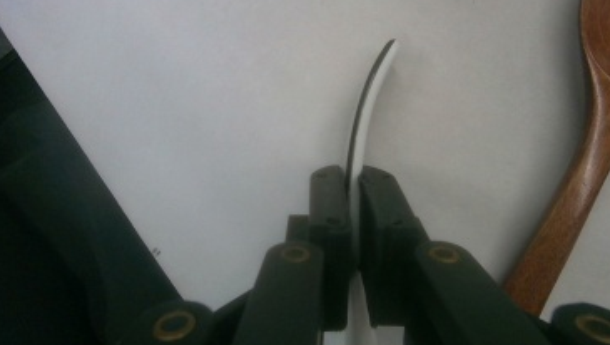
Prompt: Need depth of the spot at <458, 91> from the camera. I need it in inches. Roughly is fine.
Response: 4

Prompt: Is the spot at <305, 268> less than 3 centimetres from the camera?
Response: No

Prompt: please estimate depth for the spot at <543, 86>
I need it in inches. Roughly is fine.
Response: 4

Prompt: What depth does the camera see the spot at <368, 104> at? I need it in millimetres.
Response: 116

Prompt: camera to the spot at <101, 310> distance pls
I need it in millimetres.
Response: 143

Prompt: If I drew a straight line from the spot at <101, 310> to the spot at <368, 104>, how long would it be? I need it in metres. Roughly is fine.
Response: 0.13

